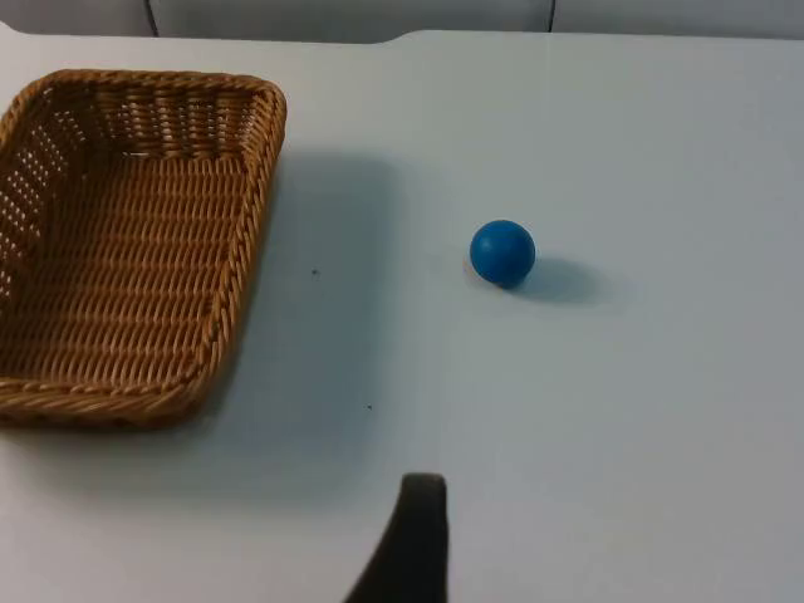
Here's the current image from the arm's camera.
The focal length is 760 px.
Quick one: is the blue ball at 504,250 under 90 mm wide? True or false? True
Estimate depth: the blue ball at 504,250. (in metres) ~0.500 m
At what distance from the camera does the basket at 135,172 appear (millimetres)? ~596 mm
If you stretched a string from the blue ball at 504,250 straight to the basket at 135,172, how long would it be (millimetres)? ~298 mm
